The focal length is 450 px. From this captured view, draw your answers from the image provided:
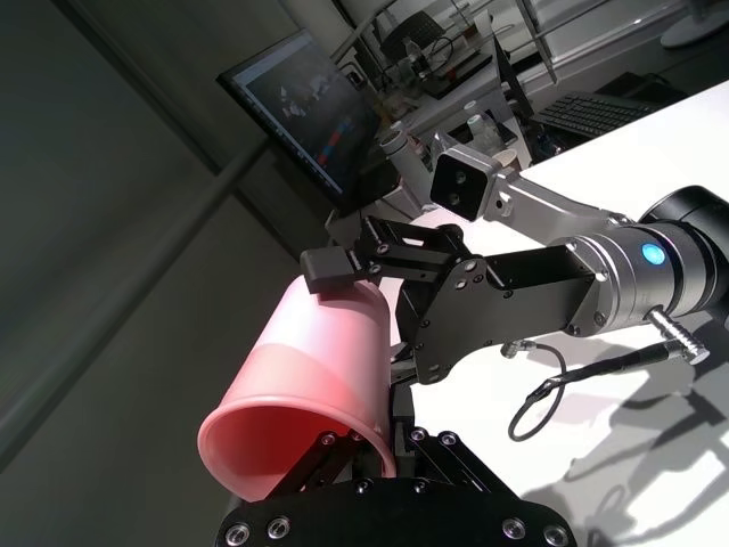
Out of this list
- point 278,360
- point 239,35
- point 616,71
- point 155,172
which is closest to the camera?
point 278,360

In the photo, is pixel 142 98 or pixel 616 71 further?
pixel 616 71

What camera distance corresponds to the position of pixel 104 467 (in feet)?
2.492

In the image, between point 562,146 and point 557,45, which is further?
point 557,45

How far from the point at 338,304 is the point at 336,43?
3.173 m

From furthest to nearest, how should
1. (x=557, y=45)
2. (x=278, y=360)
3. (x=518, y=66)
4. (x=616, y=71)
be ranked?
(x=518, y=66) → (x=557, y=45) → (x=616, y=71) → (x=278, y=360)

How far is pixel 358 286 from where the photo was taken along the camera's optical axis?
0.704ft

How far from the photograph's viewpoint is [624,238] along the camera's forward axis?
0.220 m

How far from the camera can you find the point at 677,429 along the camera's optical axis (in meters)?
0.302

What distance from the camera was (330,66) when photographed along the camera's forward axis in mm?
1436

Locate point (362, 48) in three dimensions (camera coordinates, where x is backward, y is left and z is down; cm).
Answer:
(-289.3, -1.3, -146.0)

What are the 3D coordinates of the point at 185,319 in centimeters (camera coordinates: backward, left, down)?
(-103.1, 40.7, 10.9)

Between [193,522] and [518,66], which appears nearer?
[193,522]

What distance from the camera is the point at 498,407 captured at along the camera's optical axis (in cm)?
40.7

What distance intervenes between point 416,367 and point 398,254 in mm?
67

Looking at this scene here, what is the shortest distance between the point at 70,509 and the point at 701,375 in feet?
2.792

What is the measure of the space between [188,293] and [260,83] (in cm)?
51.5

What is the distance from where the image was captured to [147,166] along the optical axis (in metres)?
1.146

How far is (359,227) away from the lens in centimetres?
124.6

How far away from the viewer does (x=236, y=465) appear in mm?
169

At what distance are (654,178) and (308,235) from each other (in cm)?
121.2

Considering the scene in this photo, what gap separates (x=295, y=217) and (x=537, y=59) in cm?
241.2

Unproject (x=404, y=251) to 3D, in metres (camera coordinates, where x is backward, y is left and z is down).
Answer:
(-0.193, -0.019, -0.009)
